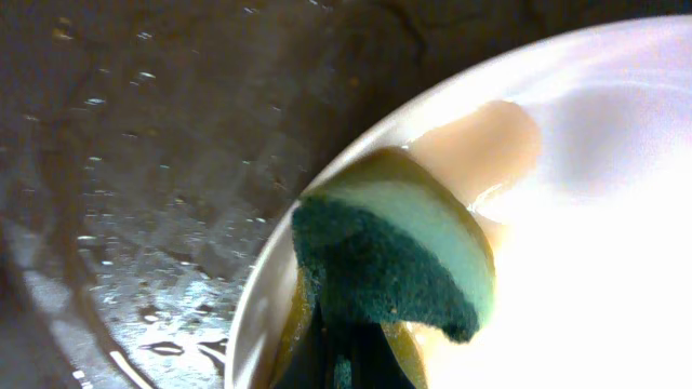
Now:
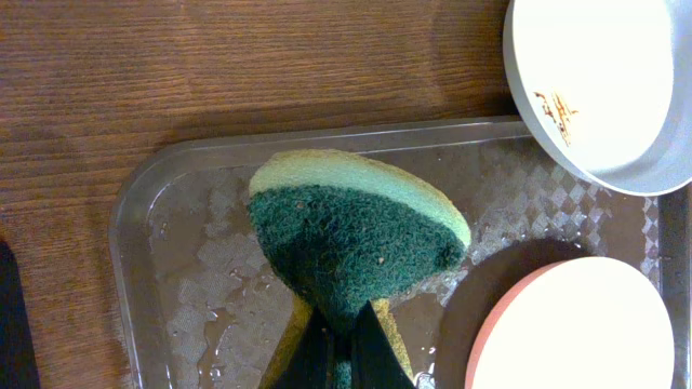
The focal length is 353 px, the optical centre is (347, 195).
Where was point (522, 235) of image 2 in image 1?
out of view
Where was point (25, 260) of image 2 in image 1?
out of view
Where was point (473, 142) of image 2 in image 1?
out of view
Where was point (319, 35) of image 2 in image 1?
out of view
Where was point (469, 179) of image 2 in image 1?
out of view
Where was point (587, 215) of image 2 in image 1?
out of view
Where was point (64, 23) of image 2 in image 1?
out of view
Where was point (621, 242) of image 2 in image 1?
out of view
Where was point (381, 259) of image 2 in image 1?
moved
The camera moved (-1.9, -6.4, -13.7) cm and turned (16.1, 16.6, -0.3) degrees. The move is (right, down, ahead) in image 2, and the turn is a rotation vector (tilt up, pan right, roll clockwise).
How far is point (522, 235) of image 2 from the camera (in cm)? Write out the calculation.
Same point in image 1: out of view, so can't triangulate
Depth ≈ 26.0 cm
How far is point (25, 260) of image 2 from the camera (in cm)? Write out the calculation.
Same point in image 1: out of view, so can't triangulate
Depth ≈ 17.9 cm
